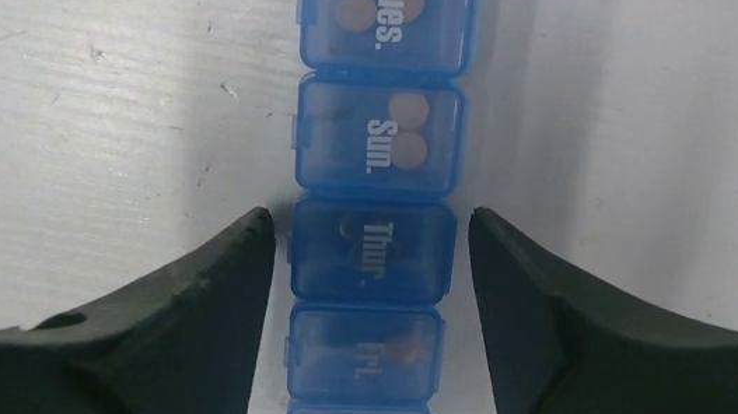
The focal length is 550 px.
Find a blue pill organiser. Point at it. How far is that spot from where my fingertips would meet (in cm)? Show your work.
Where the fingertips would meet: at (372, 219), depth ≈ 14.9 cm
Blue pill organiser: at (373, 354), depth ≈ 13.9 cm
Forward = object depth - fingertip depth = 13.9 - 14.9 = -1.0 cm
Right of the fingertips ≈ 0.0 cm
Down from the fingertips ≈ 3.3 cm
Total distance = √(forward² + right² + down²) = √((-1.0)² + 0.0² + 3.3²) = 3.4 cm
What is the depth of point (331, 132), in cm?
12.6
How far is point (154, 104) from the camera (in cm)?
14.4
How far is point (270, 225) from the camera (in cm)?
14.5
